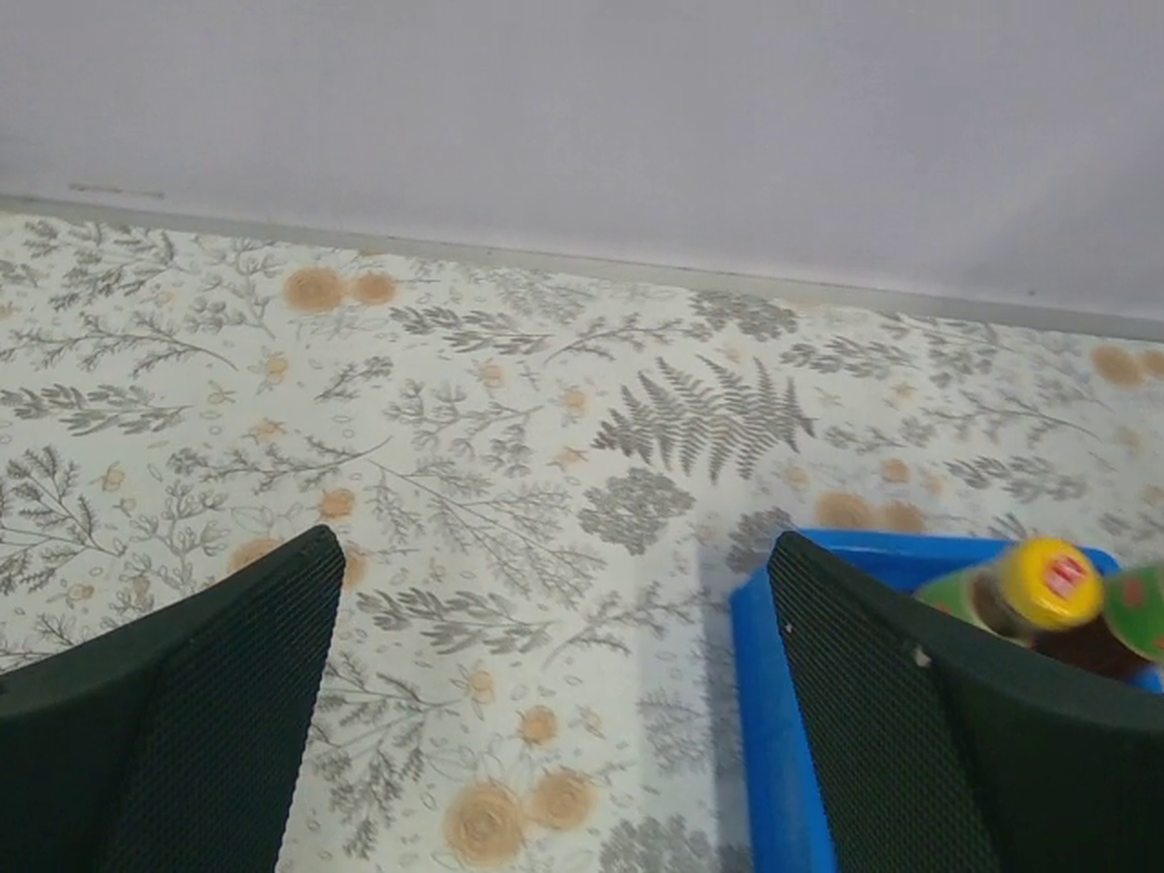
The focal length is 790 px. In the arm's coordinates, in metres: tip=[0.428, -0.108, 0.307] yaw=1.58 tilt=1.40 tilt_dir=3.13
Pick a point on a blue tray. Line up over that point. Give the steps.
Blue tray: at (904, 559)
Spot straight below the gripper: (476, 765)
Gap right in the picture ≈ 0.215 m
Gap up in the picture ≈ 0.096 m
Picture right, in the arm's axes = (cos(yaw), sin(yaw)) = (cos(1.58), sin(1.58)) = (-0.009, 1.000)
Picture up, in the arm's axes = (-sin(yaw), cos(yaw)) = (-1.000, -0.009)
Move = gap right × picture right + gap up × picture up = 0.215 × (-0.009, 1.000) + 0.096 × (-1.000, -0.009) = (-0.098, 0.214) m
Goal = tip + move = (0.428, -0.108) + (-0.098, 0.214) = (0.330, 0.106) m
Length of the move = √((-0.098)² + 0.214²) = 0.235 m
Already lined up (within 0.02 m)? 0.235 ≥ 0.02, so no
